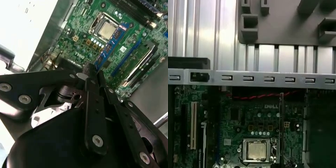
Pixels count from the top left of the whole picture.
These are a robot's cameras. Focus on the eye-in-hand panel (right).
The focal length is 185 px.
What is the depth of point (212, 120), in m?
0.294
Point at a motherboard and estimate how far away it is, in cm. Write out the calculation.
Position in the image: (238, 119)
Opposite edges: (174, 143), (302, 146)
Span in the image = sqrt((302 - 174)**2 + (146 - 143)**2) = 128 px
True span ~ 24.3 cm
Depth = focal length * true span / span in the image = 185 * 24.3 / 128 = 35.1 cm
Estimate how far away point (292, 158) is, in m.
0.358
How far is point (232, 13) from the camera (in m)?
0.360
